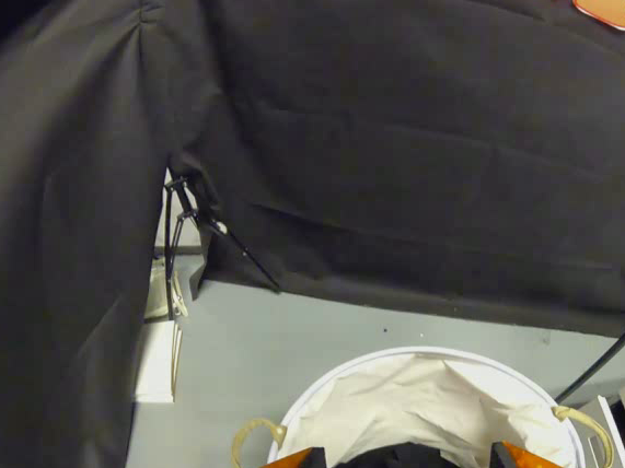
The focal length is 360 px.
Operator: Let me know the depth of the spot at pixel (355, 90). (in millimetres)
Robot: 651 mm
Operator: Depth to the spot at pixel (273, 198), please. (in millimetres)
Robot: 870 mm
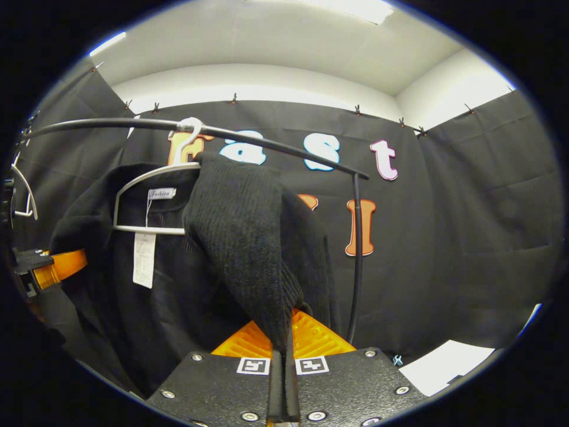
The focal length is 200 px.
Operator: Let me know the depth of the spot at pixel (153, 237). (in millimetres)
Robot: 219 mm
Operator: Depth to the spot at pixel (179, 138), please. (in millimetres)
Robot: 863 mm
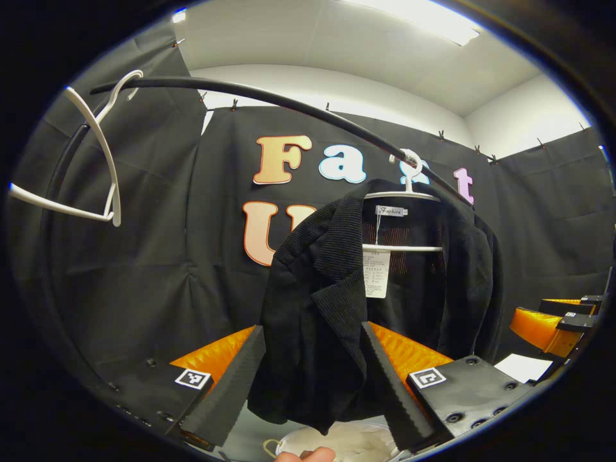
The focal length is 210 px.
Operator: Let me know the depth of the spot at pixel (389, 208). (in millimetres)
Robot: 308 mm
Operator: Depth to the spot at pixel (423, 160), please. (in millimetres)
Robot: 902 mm
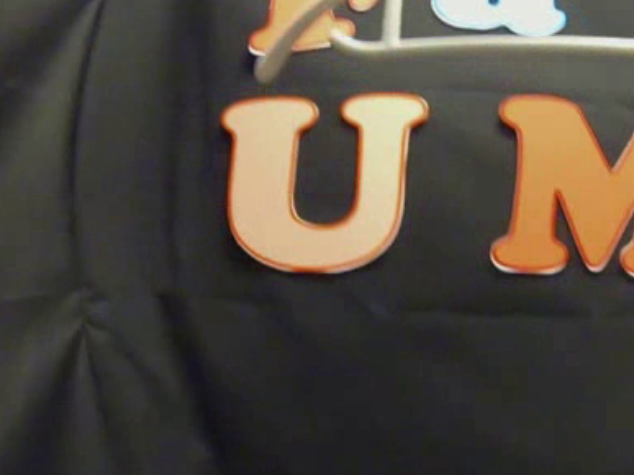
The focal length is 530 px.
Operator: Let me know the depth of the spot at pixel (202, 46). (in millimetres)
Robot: 874 mm
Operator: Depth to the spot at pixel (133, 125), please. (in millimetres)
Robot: 864 mm
